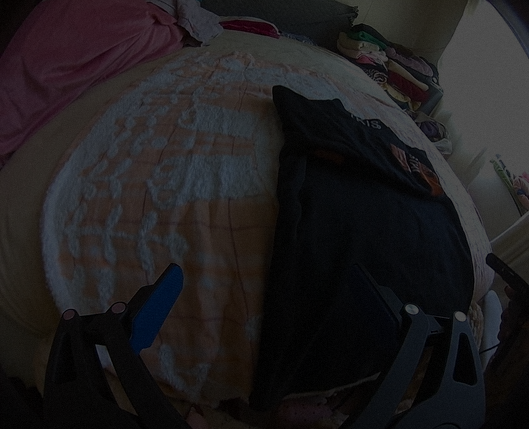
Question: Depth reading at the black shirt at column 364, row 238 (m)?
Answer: The black shirt at column 364, row 238 sits 0.182m from the camera.

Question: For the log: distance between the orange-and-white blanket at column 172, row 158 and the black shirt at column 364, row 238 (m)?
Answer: The distance of the orange-and-white blanket at column 172, row 158 from the black shirt at column 364, row 238 is about 0.211m.

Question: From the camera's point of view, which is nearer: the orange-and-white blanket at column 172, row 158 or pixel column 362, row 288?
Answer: Comparing the orange-and-white blanket at column 172, row 158 with pixel column 362, row 288, the nearer to the camera is pixel column 362, row 288.

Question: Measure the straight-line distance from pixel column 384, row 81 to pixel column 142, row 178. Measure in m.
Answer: From pixel column 384, row 81 to pixel column 142, row 178 it is 1.855m.

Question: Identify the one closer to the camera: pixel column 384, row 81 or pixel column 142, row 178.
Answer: Weighing pixel column 384, row 81 against pixel column 142, row 178 for camera distance, the nearer is pixel column 142, row 178.

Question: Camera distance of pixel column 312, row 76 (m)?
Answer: The z-distance from the camera to pixel column 312, row 76 is 0.526m.

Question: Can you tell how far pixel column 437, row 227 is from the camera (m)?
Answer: Along the camera's viewing axis, pixel column 437, row 227 is 0.245m out.

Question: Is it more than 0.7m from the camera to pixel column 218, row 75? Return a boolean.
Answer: false

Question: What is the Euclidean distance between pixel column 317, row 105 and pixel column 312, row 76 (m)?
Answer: The segment joining pixel column 317, row 105 and pixel column 312, row 76 has a length of 0.302m.

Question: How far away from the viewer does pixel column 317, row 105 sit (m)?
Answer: The distance between the lens and pixel column 317, row 105 is 0.333m.

